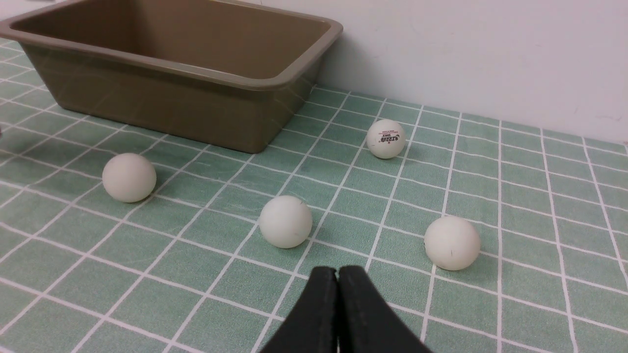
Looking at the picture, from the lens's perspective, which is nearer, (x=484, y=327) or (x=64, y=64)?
(x=484, y=327)

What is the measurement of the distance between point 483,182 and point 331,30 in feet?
0.781

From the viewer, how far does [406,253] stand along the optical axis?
353 millimetres

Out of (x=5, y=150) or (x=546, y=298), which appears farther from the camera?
(x=5, y=150)

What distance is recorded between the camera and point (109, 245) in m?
0.333

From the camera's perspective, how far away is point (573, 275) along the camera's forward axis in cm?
34.9

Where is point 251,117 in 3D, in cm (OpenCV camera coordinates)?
(-6.7, -6.2, 41.3)

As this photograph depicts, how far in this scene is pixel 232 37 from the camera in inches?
22.75

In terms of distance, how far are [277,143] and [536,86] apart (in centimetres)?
31.7

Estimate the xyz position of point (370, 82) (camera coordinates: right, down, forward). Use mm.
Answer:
(63, -136, 593)

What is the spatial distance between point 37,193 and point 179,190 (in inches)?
4.49

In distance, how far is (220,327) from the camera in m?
0.283

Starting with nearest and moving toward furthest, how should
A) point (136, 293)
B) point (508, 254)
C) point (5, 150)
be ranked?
point (136, 293) → point (508, 254) → point (5, 150)

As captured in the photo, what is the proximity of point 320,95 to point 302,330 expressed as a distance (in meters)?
0.521

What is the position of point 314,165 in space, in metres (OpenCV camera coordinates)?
(-0.009, -0.019, 0.446)

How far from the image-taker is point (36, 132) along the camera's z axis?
451mm

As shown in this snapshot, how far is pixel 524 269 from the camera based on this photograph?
0.350 meters

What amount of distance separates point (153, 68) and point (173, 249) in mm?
165

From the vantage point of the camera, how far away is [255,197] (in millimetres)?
395

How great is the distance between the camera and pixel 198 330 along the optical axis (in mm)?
281

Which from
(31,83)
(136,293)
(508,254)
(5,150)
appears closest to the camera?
(136,293)

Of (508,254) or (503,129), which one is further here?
(503,129)

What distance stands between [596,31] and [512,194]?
0.702 feet
